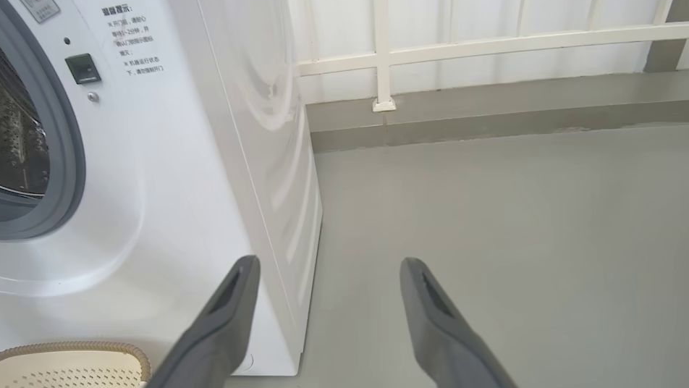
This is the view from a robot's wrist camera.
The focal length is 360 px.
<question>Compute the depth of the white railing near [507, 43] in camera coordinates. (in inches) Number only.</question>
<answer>38.0</answer>
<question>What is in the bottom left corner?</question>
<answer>It is part of a beige basket with holes in it.</answer>
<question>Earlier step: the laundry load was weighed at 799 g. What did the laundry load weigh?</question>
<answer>The laundry load weighed 799 g.</answer>
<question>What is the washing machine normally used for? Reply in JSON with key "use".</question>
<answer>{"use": "washing clothes"}</answer>
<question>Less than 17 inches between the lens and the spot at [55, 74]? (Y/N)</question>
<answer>Y</answer>
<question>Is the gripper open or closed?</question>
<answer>It is open.</answer>
